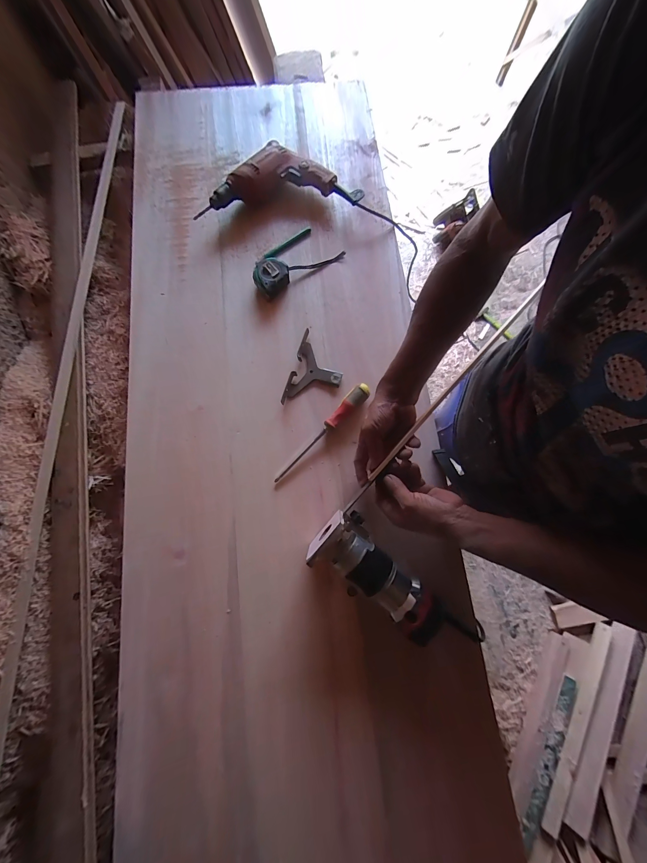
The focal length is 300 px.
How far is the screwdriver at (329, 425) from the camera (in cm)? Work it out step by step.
Opposite edges: (367, 385), (274, 480)
Real size across the line of sight ~ 23.9 cm
Size in the image = sqrt((367 - 274)**2 + (480 - 385)**2) = 133 px
Distance from the camera = focal length * real size / size in the image = 300 * 23.9 / 133 = 53.9 cm
